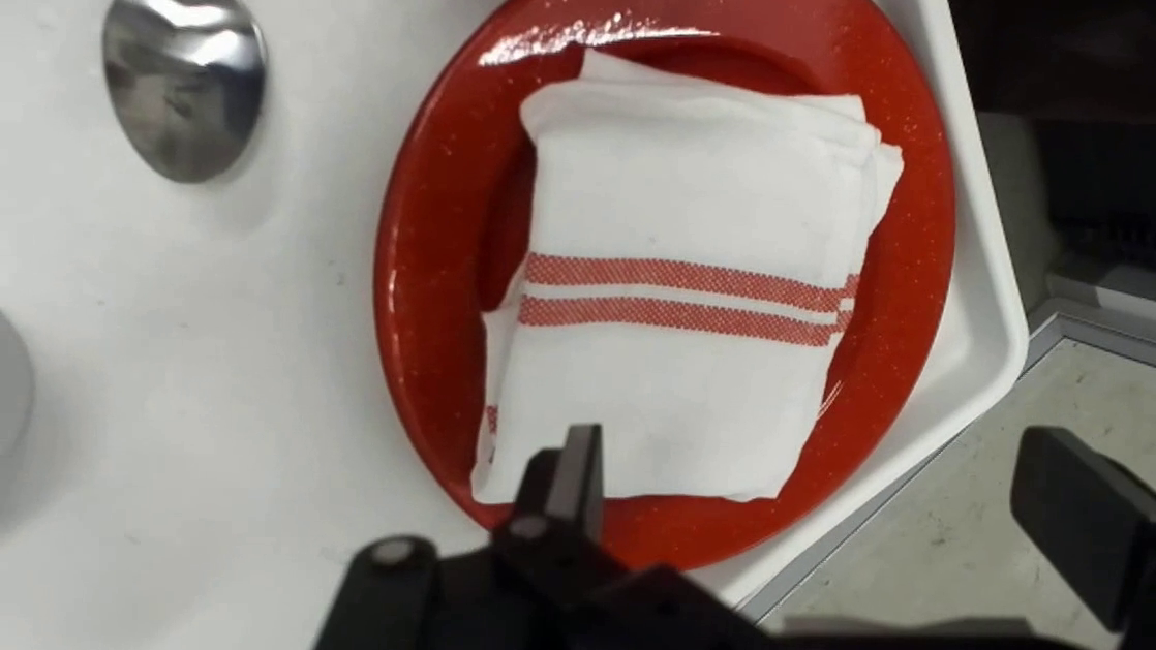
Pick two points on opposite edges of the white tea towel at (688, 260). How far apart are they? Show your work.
Actual size ~ 16.1 cm
Opposite edges: (649, 494), (719, 85)
Apparent size = sqrt((719 - 649)**2 + (494 - 85)**2) = 415 px
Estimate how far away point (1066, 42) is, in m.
1.016
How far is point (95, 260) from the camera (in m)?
0.240
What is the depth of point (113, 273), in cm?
24.3
